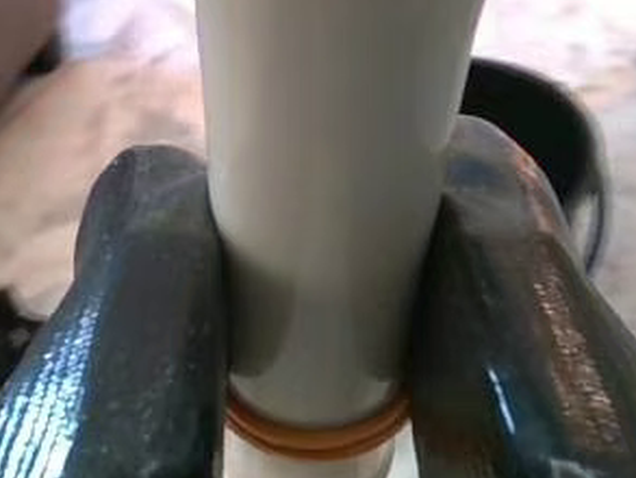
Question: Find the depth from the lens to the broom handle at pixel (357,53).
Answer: 6.4 centimeters.

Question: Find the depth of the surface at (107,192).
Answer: 9.1 centimeters.

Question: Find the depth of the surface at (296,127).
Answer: 6.8 centimeters.

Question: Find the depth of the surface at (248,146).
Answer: 7.1 centimeters.

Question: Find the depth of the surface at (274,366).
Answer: 8.8 centimeters.

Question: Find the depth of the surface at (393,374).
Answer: 9.2 centimeters.

